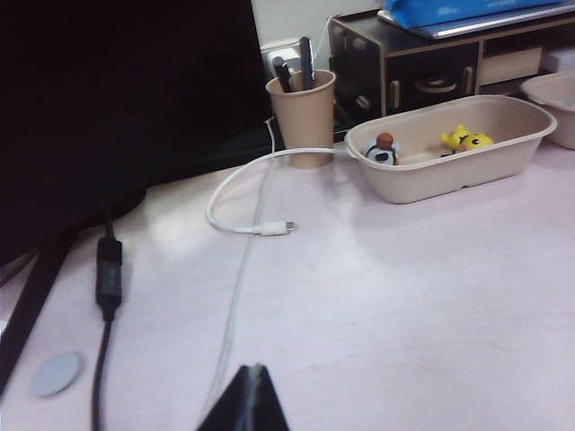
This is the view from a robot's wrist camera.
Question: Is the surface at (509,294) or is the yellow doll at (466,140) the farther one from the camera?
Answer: yellow doll at (466,140)

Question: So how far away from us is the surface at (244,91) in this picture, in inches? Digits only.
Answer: 17.5

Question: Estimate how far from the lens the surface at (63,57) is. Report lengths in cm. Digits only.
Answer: 30.7

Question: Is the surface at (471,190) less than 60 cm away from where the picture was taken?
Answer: Yes

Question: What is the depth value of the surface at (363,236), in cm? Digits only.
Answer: 35.5

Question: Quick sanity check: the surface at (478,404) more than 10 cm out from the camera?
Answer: Yes

